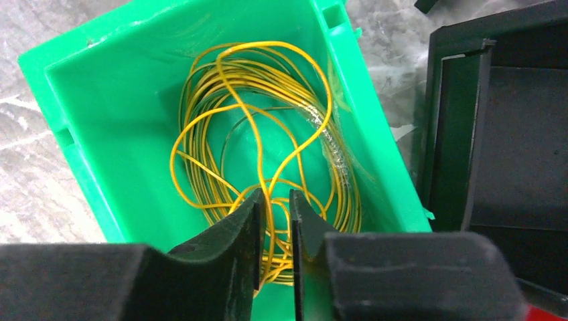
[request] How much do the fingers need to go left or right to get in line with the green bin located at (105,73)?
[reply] left 2.9 inches
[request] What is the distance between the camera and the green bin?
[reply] about 4.9 inches
